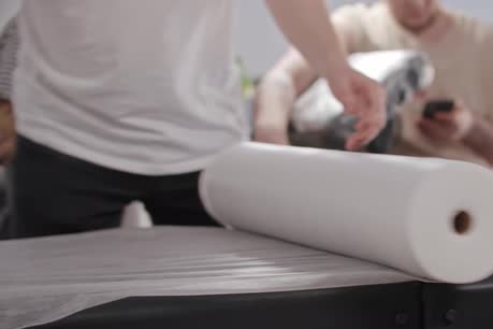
Of the roll of disposable bed sheet at x=367, y=208 and the black trousers at x=91, y=195, the one in front from the camera's view is the roll of disposable bed sheet.
